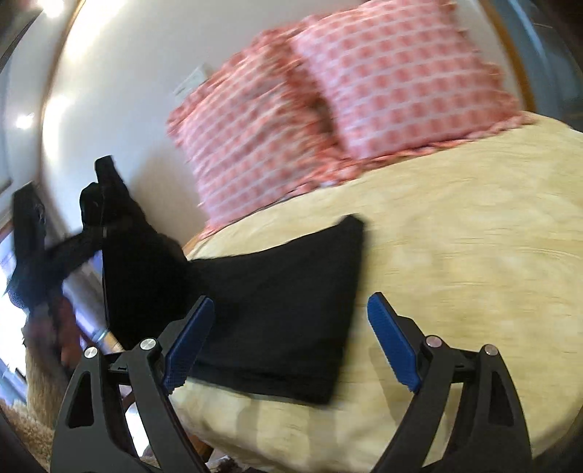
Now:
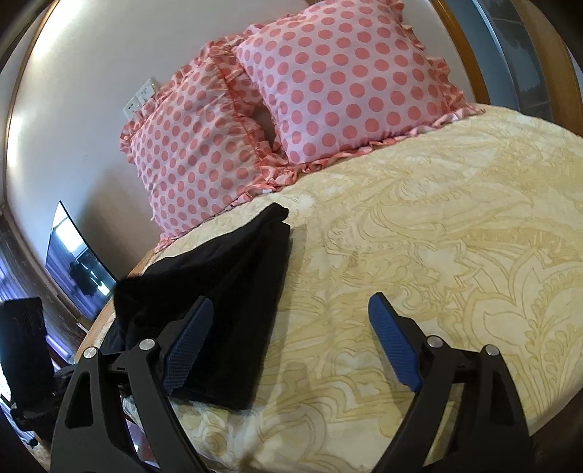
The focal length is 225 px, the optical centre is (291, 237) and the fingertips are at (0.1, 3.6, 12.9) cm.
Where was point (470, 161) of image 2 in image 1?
[532, 171]
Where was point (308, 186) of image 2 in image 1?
[374, 182]
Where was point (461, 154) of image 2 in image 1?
[523, 164]
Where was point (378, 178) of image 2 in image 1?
[446, 180]
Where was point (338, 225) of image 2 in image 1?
[413, 224]
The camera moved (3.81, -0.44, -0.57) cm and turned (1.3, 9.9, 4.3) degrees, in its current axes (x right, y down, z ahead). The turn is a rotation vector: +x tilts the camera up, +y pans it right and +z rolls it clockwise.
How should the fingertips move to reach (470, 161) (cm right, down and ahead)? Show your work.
Match in image 1: (532, 171)
Lens distortion: too large to triangulate
Depth: about 18.3 cm
Right of the camera: about 20.3 cm
Down from the camera: about -8.6 cm
Offset = (right, down, depth) - fingertips = (20.3, -8.6, 18.3) - (0.1, 3.6, 12.9) = (20.2, -12.2, 5.4) cm
Between the fingers? no
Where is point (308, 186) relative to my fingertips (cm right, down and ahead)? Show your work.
Match in image 1: (374, 182)
Lens distortion: too large to triangulate
Depth: about 36.6 cm
Right of the camera: about 2.9 cm
Down from the camera: about -8.5 cm
Offset = (right, down, depth) - fingertips = (2.9, -8.5, 36.6) - (0.1, 3.6, 12.9) = (2.8, -12.1, 23.7) cm
Between the fingers? no
